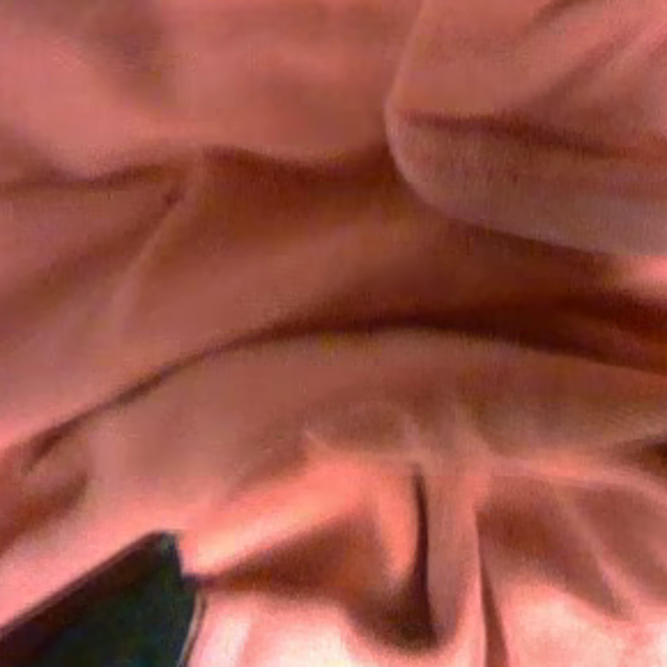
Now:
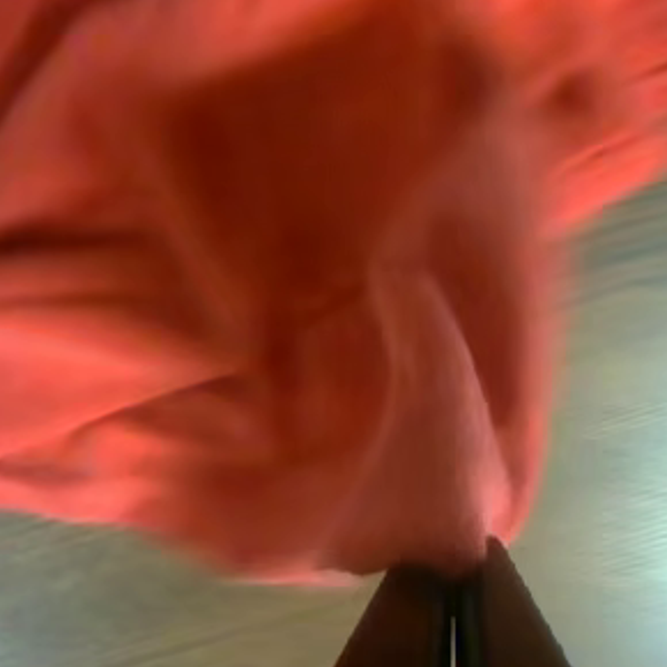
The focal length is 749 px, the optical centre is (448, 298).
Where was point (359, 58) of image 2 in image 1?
[324, 575]
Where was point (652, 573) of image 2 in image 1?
out of view
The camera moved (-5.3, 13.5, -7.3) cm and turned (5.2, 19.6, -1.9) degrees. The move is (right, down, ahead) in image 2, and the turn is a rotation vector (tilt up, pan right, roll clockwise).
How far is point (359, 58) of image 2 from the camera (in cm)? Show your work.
Same point in image 1: (324, 575)
Lens distortion: small
Without the rotation = (324, 575) rotated by (-5.2, -19.6, 1.9) degrees = (8, 690)
Shift in y = 690 − 58 = 632 px
Pixels from centre = 690 − 298 = 392 px
Depth = (focal length × move down − pixels from centre × move ahead) / shift = (749 × 13.5 − 392 × (-7.3)) / 632 = (10111.5 − (-2861.6)) / 632 = 12973.1 / 632 = 20.5 cm
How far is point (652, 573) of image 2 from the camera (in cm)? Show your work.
Same point in image 1: out of view, so can't triangulate
Depth ≈ 24.1 cm
